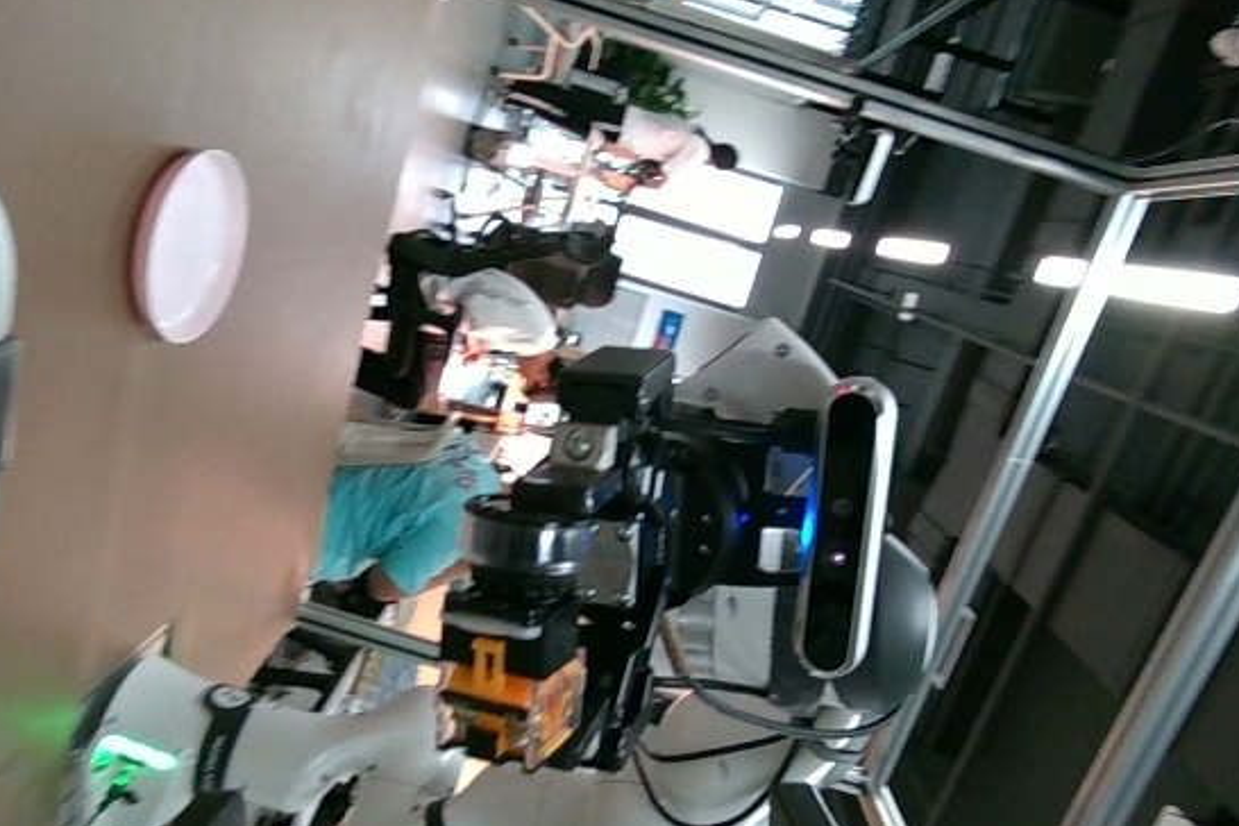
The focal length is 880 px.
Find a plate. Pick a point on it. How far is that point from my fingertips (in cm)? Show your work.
Where the fingertips would meet: at (515, 800), depth: about 16.4 cm
Plate: at (191, 232), depth: about 78.9 cm
Forward = object depth - fingertip depth = 78.9 - 16.4 = 62.5 cm
Right of the fingertips: about -33.1 cm
Down from the fingertips: about -27.5 cm
Distance = sqrt(forward^2 + right^2 + down^2) = sqrt(62.5^2 + (-33.1)^2 + (-27.5)^2) = 75.9 cm
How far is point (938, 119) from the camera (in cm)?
132.4
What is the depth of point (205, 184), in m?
0.789
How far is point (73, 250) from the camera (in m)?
0.652
